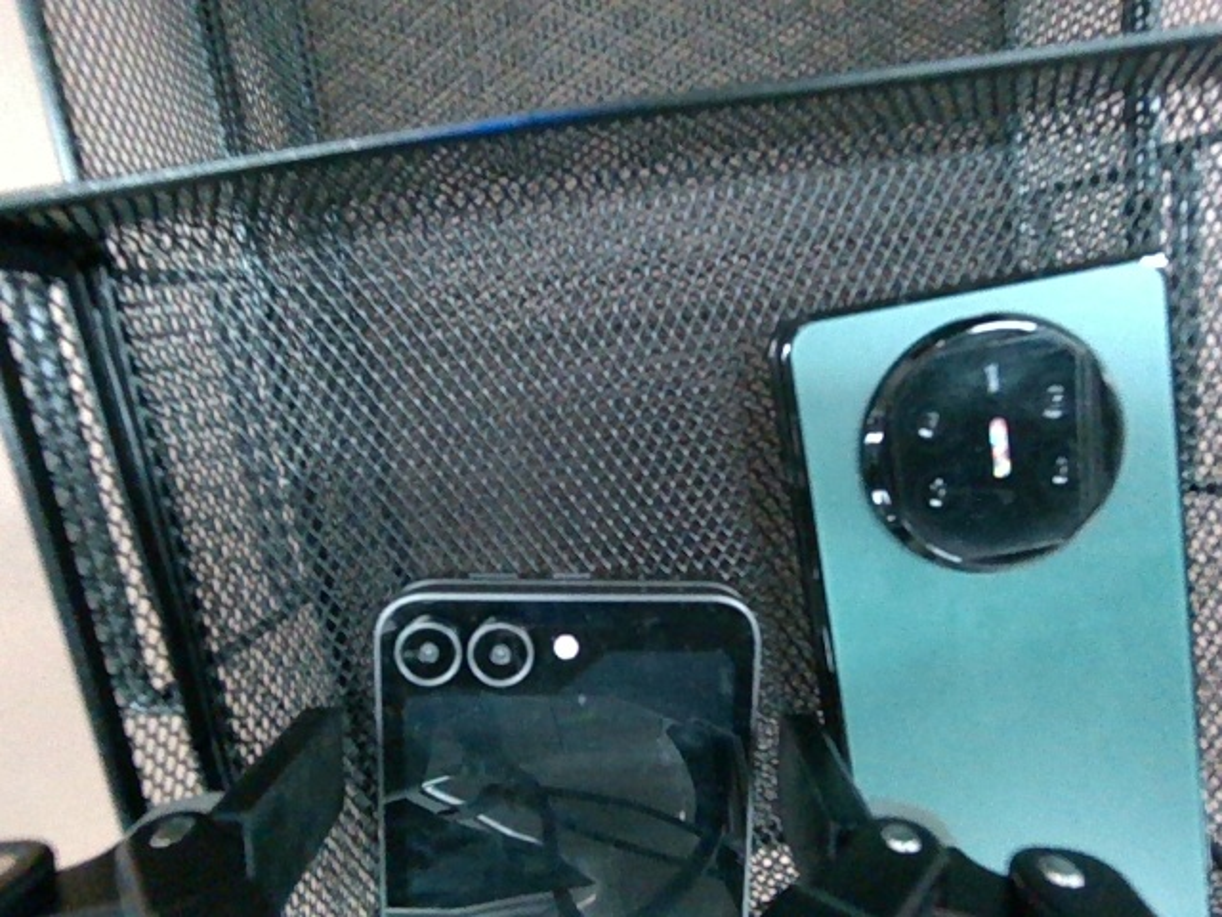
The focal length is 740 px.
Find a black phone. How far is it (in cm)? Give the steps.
Position in the image: (566, 721)
Edges: (380, 748), (749, 748)
Size in pixels = 749 - 380 = 369 px
Real size ~ 7.3 cm
Distance from the camera = focal length * real size / size in pixels = 740 * 7.3 / 369 = 14.6 cm
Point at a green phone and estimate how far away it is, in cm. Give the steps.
Position in the image: (982, 434)
Edges: (814, 613), (1183, 586)
Size in pixels = sqrt((1183 - 814)**2 + (613 - 586)**2) = 370 px
Real size ~ 7.0 cm
Distance from the camera = focal length * real size / size in pixels = 740 * 7.0 / 370 = 14.0 cm
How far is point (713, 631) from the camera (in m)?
0.143
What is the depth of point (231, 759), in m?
0.155
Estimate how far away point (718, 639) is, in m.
0.143
